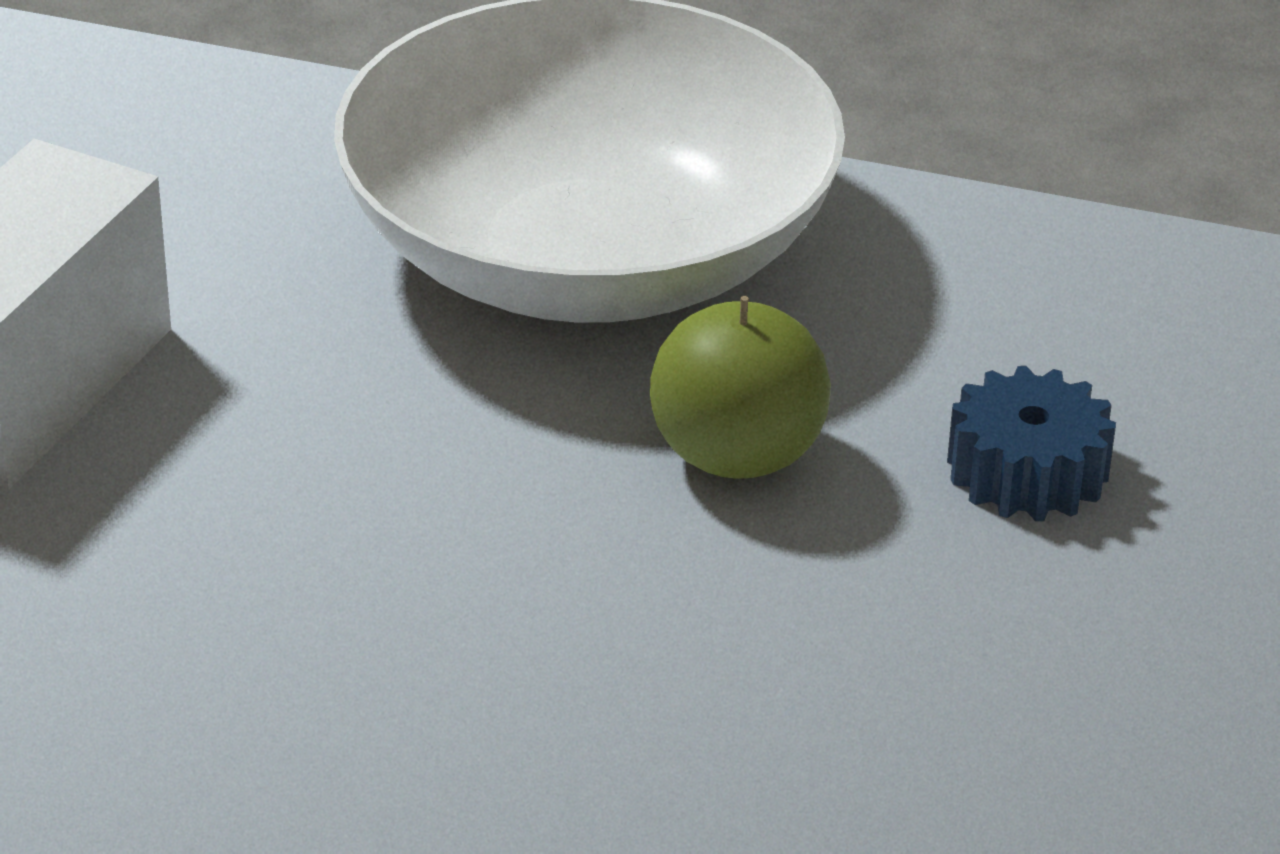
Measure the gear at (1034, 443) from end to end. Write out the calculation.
Physical span ≈ 5.4 cm
Endpoints: (949, 435), (1111, 452)
Span in pixels = √((1111 - 949)² + (452 - 435)²) = 163 px
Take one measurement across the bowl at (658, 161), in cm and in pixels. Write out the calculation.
Physical span ≈ 17.6 cm
Endpoints: (340, 161), (840, 161)
Span in pixels = 840 - 340 = 500 px
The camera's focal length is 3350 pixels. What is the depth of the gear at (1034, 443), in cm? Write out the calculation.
Depth = focal length × physical span / span in pixels = 3350 × 5.4 / 163 = 111.0 cm
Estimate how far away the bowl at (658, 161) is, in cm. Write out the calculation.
Depth = focal length × physical span / span in pixels = 3350 × 17.6 / 500 = 117.9 cm
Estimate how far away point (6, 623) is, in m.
1.063
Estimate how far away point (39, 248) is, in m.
1.112
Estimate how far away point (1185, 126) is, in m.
2.422
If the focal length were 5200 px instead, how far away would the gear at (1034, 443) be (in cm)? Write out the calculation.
Depth = focal length × physical span / span in pixels = 5200 × 5.4 / 163 = 172.3 cm
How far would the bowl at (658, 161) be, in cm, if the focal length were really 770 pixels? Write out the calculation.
Depth = focal length × physical span / span in pixels = 770 × 17.6 / 500 = 27.1 cm
